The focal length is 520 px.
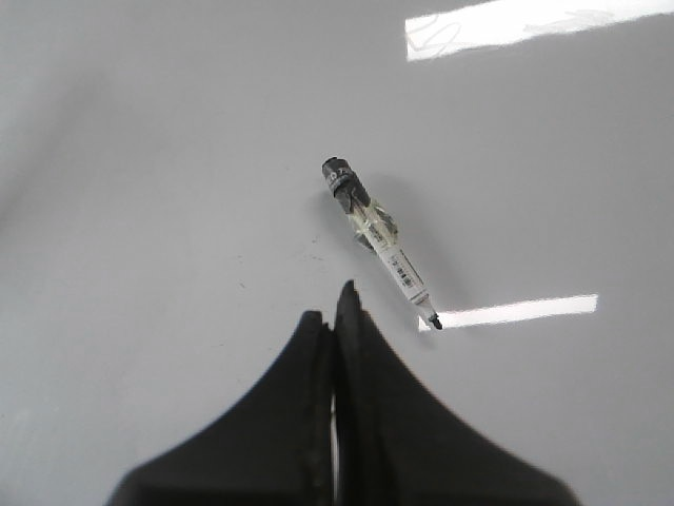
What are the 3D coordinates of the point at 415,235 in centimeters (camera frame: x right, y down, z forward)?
(5.6, 0.4, 37.1)

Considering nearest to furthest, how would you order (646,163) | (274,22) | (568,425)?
(568,425), (646,163), (274,22)

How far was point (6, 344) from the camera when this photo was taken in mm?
384

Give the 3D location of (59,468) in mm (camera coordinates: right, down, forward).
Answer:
(-191, 164, 357)

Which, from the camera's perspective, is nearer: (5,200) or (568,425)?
(568,425)

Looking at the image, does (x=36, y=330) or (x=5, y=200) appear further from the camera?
(x=5, y=200)

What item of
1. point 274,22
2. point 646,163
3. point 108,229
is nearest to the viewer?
point 646,163

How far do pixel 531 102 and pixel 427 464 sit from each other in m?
0.372

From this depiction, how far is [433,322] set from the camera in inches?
13.44

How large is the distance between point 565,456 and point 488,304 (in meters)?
0.103

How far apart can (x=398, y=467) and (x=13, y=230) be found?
1.423 feet

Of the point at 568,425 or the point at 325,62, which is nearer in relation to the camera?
the point at 568,425

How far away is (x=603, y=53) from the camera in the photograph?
39.2cm

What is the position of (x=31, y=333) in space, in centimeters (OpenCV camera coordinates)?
(-22.6, 7.7, 38.4)

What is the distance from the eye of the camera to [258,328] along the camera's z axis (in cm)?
36.7

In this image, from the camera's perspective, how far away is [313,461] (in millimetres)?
65

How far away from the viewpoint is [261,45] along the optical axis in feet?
1.399

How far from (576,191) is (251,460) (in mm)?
358

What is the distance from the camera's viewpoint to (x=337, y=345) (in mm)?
117

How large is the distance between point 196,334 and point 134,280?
0.064m

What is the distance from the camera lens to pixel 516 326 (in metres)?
0.348

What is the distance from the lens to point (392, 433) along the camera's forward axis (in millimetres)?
72

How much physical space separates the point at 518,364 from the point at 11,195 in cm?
40.4
